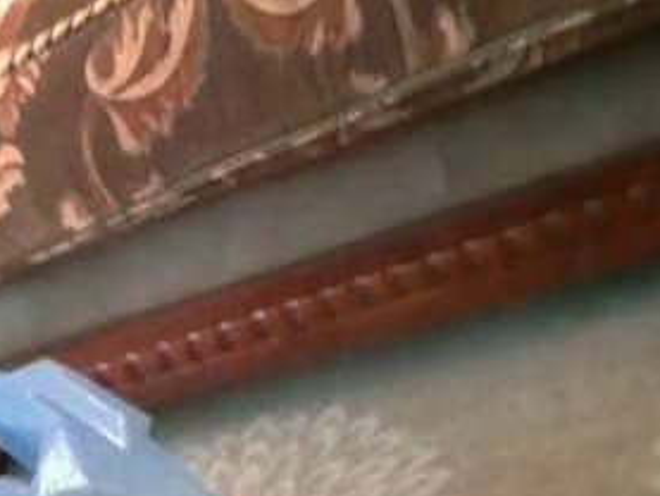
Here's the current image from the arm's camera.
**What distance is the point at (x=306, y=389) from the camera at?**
997 millimeters

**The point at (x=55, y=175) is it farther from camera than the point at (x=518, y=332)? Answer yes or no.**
no

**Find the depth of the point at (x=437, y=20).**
723 millimeters

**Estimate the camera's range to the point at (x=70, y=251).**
801 millimeters

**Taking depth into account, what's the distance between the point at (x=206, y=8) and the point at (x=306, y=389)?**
410 millimeters

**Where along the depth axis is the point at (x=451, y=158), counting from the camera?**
835 millimeters

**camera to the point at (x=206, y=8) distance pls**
740 millimeters

